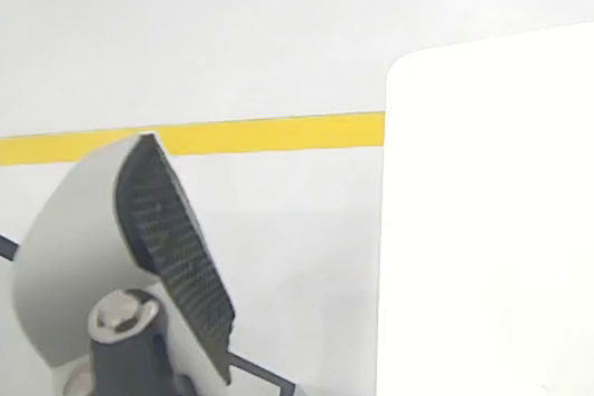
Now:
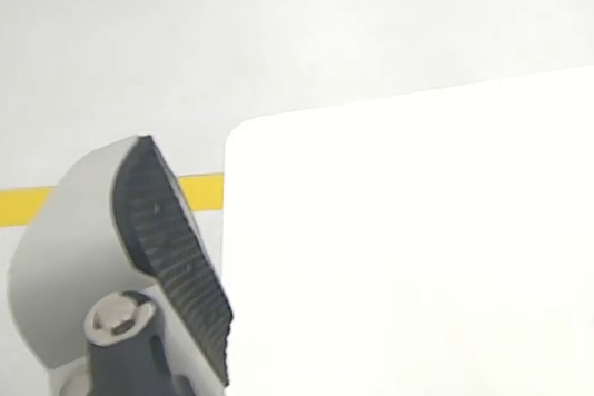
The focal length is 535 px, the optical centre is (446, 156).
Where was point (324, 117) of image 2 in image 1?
[482, 51]
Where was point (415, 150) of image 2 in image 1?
[579, 86]
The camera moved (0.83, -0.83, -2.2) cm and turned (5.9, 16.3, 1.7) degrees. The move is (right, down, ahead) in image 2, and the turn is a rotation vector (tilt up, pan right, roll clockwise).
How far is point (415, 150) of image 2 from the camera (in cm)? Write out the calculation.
Match in image 1: (579, 86)
Lens distortion: small
With the camera's turn undone = (579, 86) rotated by (-5.9, -16.3, -1.7) degrees = (422, 141)
Parallax in y = 141 - 150 = -9 px, too small to triangulate
Depth by eye ≈ 49.7 cm
